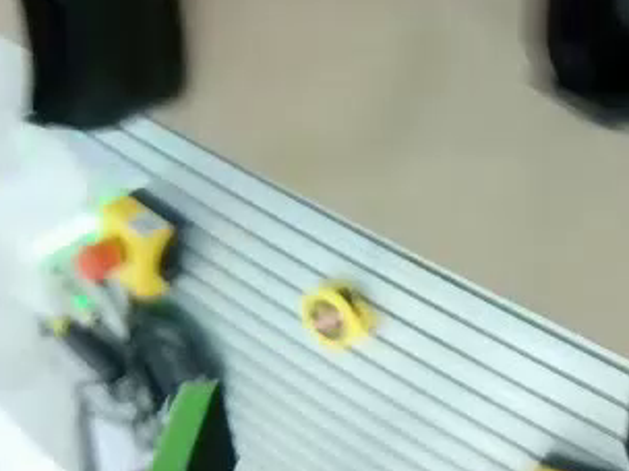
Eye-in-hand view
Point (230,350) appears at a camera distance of 31 inches.
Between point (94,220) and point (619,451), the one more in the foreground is point (619,451).
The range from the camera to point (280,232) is 27 inches.
